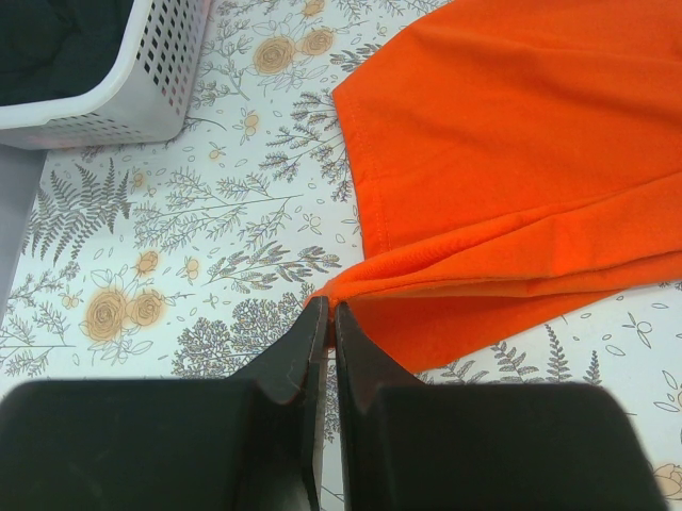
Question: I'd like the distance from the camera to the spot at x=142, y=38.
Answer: Approx. 0.27 m.

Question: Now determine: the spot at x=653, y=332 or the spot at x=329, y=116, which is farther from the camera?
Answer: The spot at x=329, y=116.

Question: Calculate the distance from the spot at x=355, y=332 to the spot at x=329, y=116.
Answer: Approx. 0.26 m.

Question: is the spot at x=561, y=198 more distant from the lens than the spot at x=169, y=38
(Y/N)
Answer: N.

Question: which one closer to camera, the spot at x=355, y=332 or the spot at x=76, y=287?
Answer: The spot at x=355, y=332.

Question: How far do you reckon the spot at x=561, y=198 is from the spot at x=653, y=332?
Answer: Approx. 0.09 m.

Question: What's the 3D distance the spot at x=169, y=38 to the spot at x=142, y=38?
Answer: Approx. 0.06 m.

